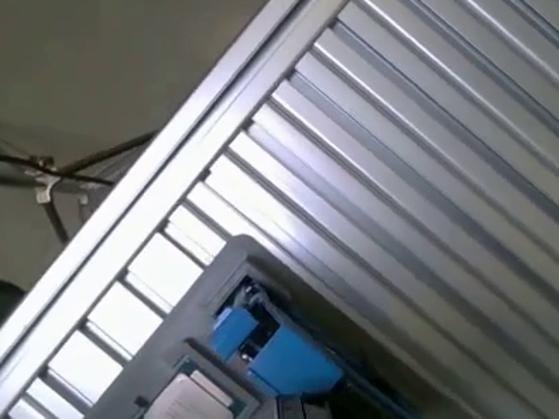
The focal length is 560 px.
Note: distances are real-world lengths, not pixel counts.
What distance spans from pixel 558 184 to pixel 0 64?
1.11m

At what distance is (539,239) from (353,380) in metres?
0.20

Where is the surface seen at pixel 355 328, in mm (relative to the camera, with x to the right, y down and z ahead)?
(46, 72, 338)

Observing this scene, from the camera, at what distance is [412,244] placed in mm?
342

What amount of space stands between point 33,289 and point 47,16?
0.96 m

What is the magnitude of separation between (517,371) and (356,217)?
0.14 meters

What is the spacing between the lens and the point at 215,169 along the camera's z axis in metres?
0.34

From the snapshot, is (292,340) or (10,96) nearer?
(292,340)

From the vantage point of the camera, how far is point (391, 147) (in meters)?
0.34

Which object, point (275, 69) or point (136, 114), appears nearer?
point (275, 69)

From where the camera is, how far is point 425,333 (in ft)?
1.12

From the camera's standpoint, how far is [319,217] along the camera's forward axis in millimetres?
341

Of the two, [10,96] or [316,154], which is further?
[10,96]

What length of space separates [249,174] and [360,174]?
67 millimetres

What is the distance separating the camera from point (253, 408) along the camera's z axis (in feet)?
1.04

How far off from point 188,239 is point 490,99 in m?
0.20

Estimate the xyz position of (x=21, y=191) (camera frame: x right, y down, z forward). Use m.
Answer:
(-0.524, -0.037, 1.118)

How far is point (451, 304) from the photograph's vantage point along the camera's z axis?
341 millimetres

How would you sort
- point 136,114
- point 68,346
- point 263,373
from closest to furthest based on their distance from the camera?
point 263,373, point 68,346, point 136,114

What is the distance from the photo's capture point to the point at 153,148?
342mm

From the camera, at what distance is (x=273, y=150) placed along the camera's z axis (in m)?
0.34

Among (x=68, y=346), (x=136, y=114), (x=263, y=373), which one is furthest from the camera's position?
(x=136, y=114)

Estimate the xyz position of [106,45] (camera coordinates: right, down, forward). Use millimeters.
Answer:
(-348, -328, 1132)
